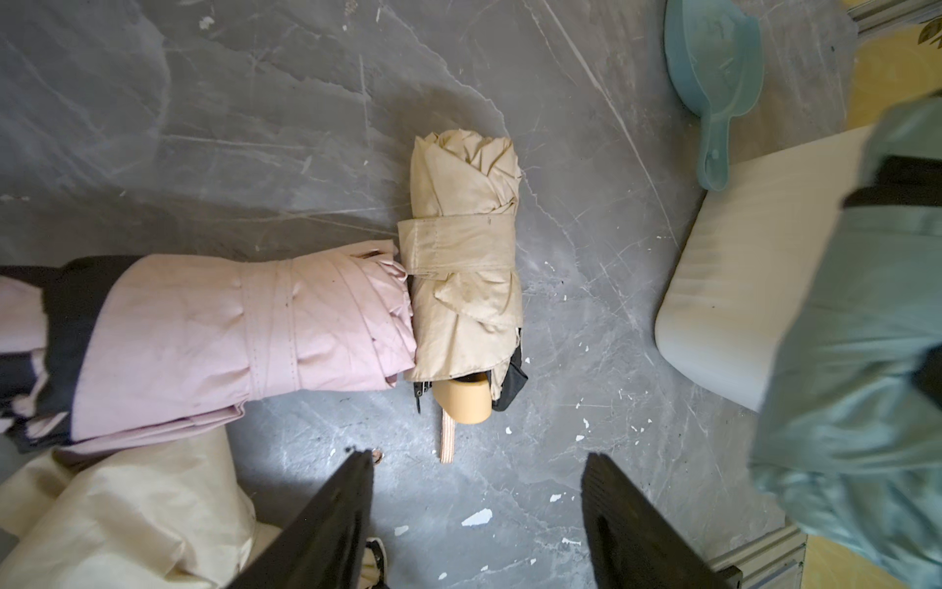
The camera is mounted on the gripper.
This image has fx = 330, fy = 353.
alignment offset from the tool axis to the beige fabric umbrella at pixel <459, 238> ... 0.007 m to the left; 0.028 m up
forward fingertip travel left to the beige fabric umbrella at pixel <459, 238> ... 0.112 m
